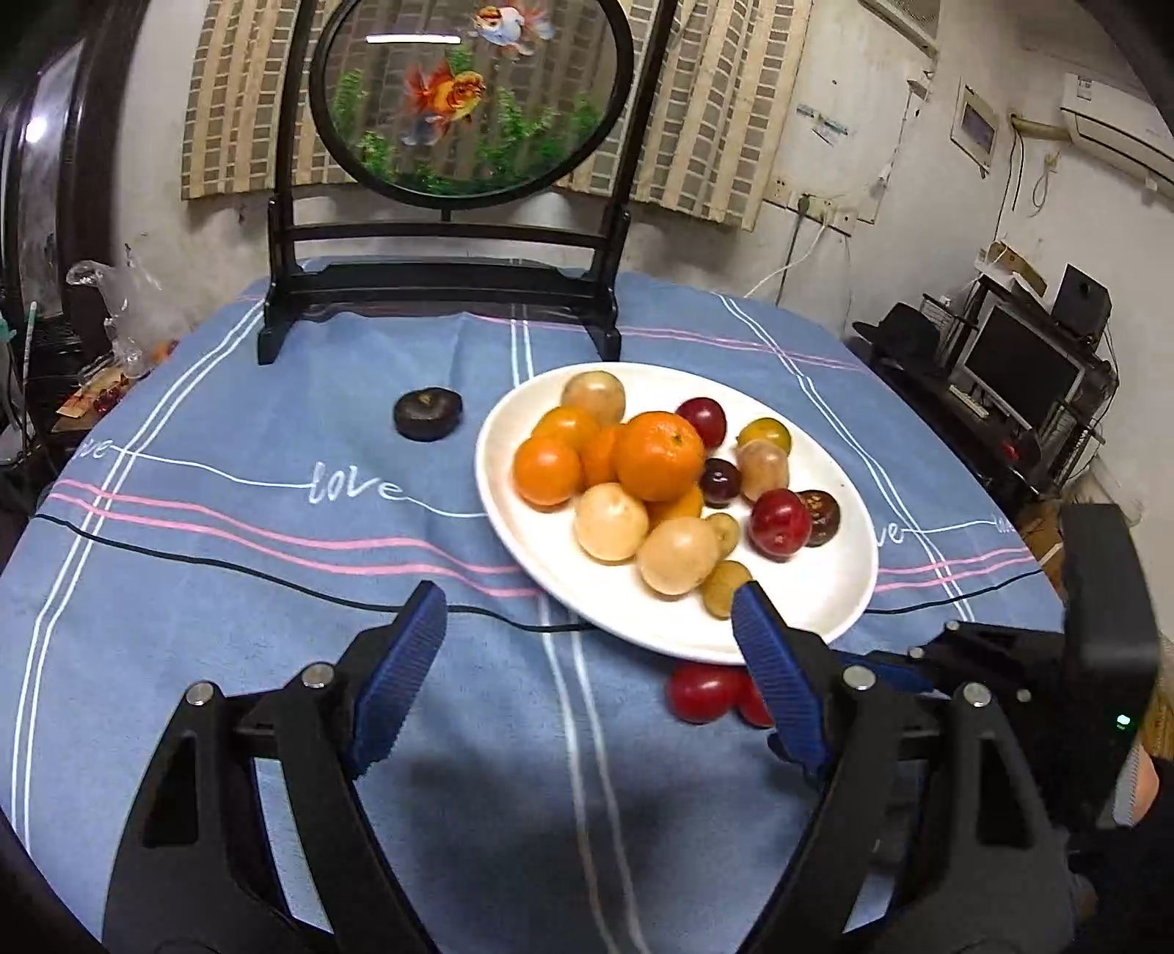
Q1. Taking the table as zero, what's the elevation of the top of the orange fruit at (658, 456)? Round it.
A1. 3 in

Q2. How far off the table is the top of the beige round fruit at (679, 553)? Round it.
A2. 2 in

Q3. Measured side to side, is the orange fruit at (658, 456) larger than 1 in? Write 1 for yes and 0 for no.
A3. 1

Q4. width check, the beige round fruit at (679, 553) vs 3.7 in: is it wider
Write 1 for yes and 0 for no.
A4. 0

